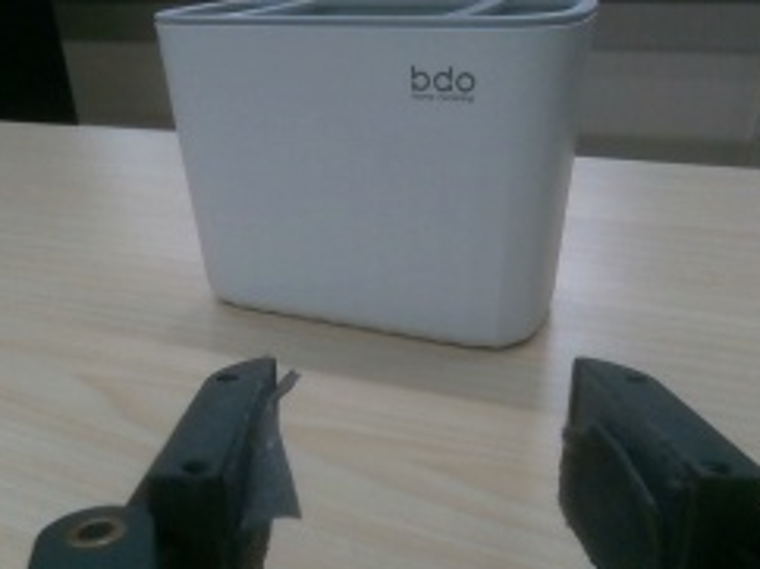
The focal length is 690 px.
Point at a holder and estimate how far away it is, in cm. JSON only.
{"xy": [381, 158], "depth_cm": 22.8}
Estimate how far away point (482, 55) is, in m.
0.199
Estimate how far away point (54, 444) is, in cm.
21.9
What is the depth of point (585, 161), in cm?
45.2
